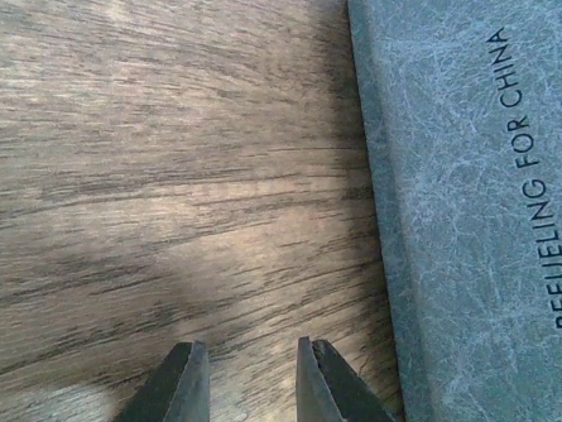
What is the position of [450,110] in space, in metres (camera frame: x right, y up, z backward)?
(0.040, 0.024, -0.120)

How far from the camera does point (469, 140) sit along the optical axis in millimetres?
117

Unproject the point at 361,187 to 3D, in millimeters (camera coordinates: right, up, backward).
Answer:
(25, 7, -154)

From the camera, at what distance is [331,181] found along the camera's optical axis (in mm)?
144

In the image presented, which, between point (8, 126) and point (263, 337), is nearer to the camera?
point (8, 126)

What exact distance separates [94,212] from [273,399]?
5.9cm

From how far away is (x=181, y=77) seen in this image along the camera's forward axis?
11.2 cm

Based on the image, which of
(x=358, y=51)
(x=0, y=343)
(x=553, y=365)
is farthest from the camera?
(x=358, y=51)

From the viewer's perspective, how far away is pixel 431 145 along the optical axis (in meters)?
0.123

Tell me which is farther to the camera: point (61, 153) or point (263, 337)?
point (263, 337)

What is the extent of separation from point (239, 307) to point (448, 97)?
7.0 centimetres

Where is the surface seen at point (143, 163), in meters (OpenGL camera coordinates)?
(-0.029, 0.010, -0.101)

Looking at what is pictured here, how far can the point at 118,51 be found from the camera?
10.1 centimetres

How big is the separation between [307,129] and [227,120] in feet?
0.096

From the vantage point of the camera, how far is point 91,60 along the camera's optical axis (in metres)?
0.096

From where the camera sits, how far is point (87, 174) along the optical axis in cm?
9.2

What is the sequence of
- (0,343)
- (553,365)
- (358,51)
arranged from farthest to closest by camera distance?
1. (358,51)
2. (553,365)
3. (0,343)

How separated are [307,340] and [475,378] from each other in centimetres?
4.6

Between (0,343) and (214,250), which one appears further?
(214,250)

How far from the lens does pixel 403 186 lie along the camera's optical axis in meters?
0.129

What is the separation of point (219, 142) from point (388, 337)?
0.256 ft

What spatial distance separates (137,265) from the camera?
96mm

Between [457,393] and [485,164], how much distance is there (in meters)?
0.053
